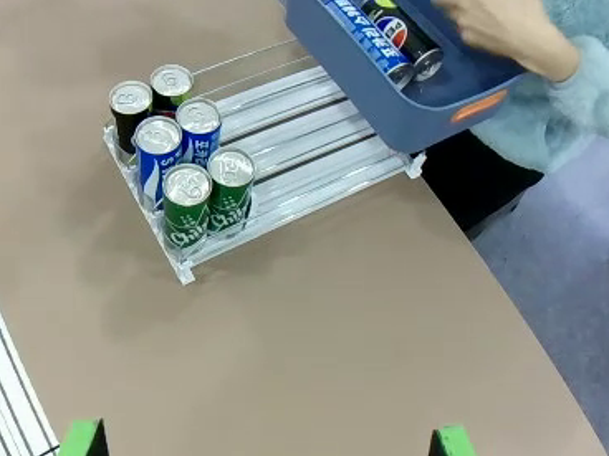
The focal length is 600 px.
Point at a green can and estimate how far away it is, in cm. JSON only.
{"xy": [186, 184], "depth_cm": 61.6}
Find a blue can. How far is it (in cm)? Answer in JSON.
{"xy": [393, 63], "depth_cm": 67.6}
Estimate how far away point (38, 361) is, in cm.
66.6
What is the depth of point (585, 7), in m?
0.61
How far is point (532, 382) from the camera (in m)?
0.72
